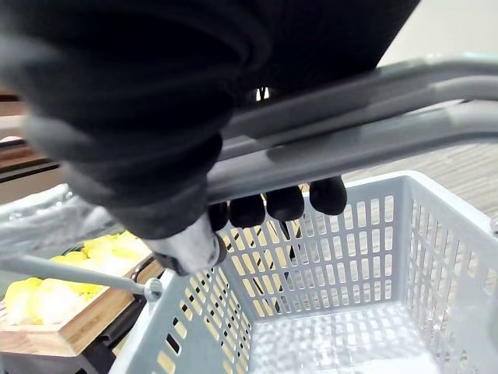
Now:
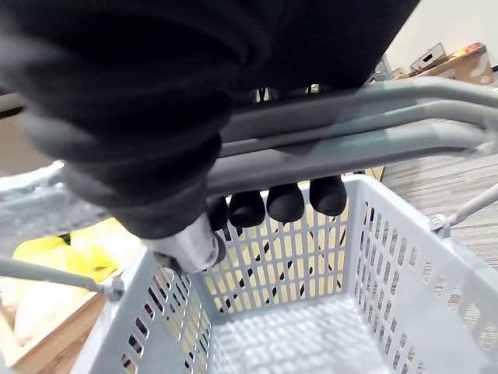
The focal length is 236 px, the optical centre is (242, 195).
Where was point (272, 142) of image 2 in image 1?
moved
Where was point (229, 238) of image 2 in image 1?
hidden
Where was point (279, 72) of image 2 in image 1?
on the gripper
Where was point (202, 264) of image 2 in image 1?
on the gripper
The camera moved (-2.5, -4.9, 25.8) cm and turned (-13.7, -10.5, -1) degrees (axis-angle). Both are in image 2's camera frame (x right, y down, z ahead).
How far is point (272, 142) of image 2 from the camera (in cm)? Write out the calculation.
In image 1: it moved, so can't triangulate
Estimated depth ~ 7.5 cm
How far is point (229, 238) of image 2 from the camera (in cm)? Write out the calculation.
In image 1: hidden, so can't triangulate
Estimated depth ~ 28.6 cm
